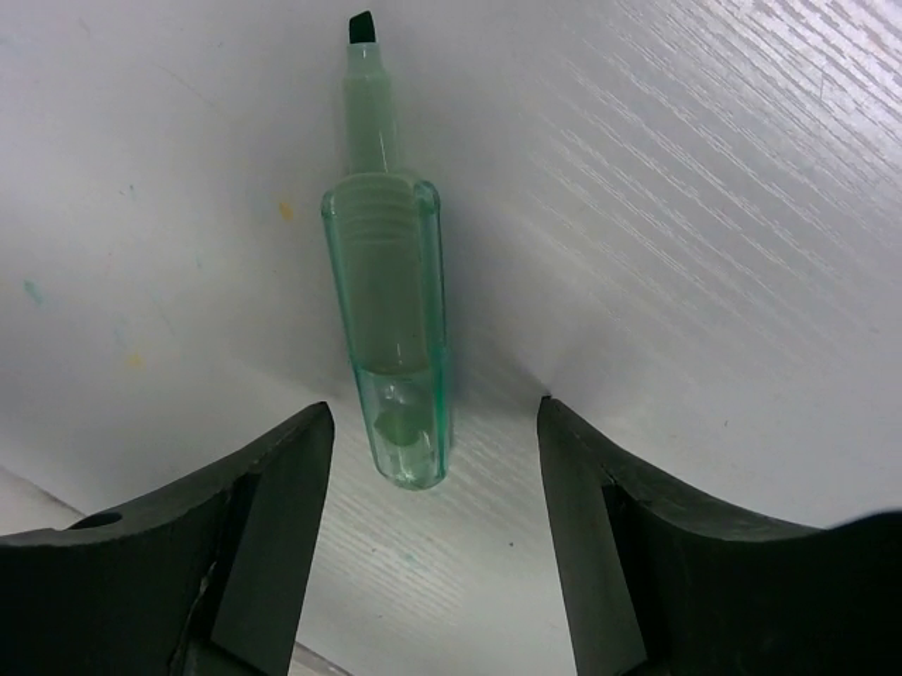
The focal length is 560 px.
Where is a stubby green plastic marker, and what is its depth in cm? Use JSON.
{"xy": [381, 214], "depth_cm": 12.4}
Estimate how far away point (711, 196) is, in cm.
11.9
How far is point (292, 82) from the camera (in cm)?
12.5
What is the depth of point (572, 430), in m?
0.12
